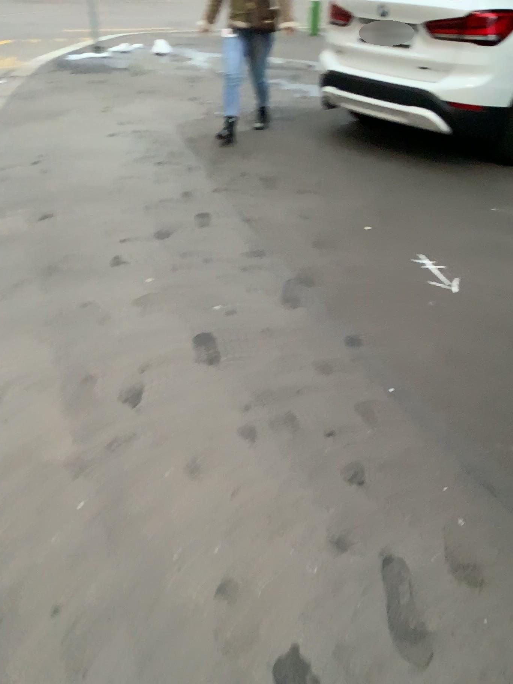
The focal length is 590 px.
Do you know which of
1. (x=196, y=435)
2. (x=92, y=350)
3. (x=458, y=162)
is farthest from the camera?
(x=458, y=162)

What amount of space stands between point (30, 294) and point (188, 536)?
1.60m

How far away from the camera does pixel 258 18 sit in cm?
459

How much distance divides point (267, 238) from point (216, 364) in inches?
47.8

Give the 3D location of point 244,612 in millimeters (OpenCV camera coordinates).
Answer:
(-29, 656, 1449)

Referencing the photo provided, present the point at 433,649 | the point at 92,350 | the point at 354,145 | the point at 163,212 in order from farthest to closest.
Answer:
the point at 354,145 → the point at 163,212 → the point at 92,350 → the point at 433,649

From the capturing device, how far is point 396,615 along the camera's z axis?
4.69 ft

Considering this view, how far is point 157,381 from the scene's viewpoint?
7.26ft

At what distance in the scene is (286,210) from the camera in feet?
12.0

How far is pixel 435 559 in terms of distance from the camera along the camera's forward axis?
1.56 meters

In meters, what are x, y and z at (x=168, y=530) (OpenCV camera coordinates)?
(-0.24, 0.52, 1.65)

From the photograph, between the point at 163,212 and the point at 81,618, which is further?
the point at 163,212

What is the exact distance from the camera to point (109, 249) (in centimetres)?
314

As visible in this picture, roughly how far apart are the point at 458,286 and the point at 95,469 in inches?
75.5

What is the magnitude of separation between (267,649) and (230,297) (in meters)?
1.65

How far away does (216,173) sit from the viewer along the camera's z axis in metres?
4.20

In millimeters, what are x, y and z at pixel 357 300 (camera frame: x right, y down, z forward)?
(465, -193, 2741)

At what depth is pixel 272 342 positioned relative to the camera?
8.00 feet

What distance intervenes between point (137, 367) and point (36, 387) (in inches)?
14.6

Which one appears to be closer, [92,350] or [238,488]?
[238,488]

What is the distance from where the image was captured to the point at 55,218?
11.4 ft

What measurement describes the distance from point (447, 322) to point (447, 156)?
2674 millimetres

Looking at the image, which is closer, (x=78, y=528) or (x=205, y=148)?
(x=78, y=528)
